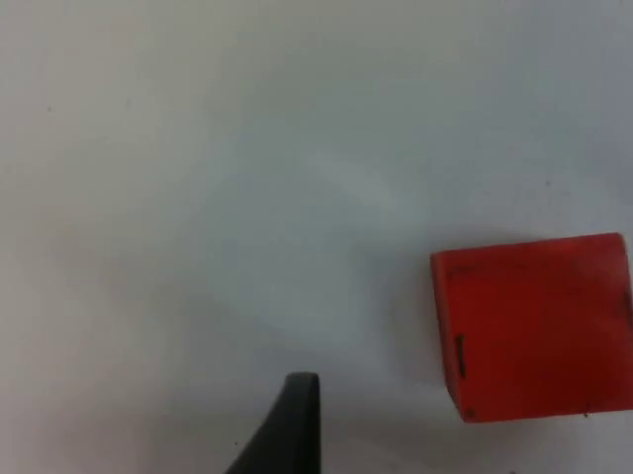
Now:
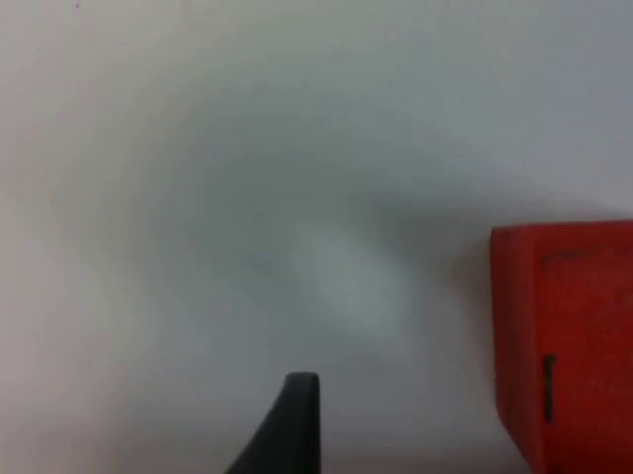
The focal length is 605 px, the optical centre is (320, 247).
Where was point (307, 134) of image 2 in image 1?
[297, 190]
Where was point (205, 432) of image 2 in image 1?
[230, 414]
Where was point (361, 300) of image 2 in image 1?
[342, 310]
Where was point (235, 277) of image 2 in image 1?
[249, 297]
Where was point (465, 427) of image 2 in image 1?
[422, 399]
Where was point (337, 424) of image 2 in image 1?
[329, 403]
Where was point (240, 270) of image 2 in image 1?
[252, 291]
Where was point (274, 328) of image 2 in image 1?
[279, 334]
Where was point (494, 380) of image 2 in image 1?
[441, 364]
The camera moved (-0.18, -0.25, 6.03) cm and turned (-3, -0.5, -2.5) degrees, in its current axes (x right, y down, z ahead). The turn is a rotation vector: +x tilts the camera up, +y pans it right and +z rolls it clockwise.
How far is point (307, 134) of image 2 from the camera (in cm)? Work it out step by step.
In image 1: (297, 190)
Lens distortion: small
Corrected for the turn = (297, 190) rotated by (3, 0.5, 2.5) degrees = (305, 157)
Parallax in y = 157 - 134 = 23 px
Pixels from centre = 157 - 247 = -90 px
Depth = (focal length · move down - pixels from centre · move ahead) / parallax = (605 · (-0.25) - (-90) · 6.03) / 23 = (-151.25 - (-542.7)) / 23 = 391.45 / 23 = 17.0 cm
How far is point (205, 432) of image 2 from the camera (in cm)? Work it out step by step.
In image 1: (230, 414)
Lens distortion: small
Corrected for the turn = (230, 414) rotated by (3, 0.5, 2.5) degrees = (230, 376)
Parallax in y = 376 - 432 = -56 px
Pixels from centre = 376 - 247 = 129 px
Depth = (focal length · move down - pixels from centre · move ahead) / parallax = (605 · (-0.25) - 129 · 6.03) / (-56) = (-151.25 - 777.87) / (-56) = -929.12 / (-56) = 16.6 cm
